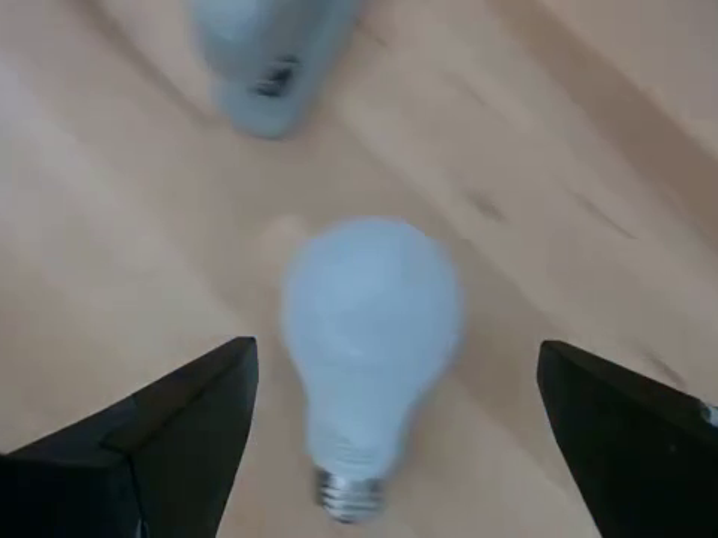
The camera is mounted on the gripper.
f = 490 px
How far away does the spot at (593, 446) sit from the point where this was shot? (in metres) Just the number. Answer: 0.086
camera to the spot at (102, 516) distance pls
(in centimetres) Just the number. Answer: 5.1
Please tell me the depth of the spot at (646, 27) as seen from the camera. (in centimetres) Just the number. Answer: 19.7
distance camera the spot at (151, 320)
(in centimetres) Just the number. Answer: 20.5
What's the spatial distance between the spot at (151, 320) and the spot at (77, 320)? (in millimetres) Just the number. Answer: 34
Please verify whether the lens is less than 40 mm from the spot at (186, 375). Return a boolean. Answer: False
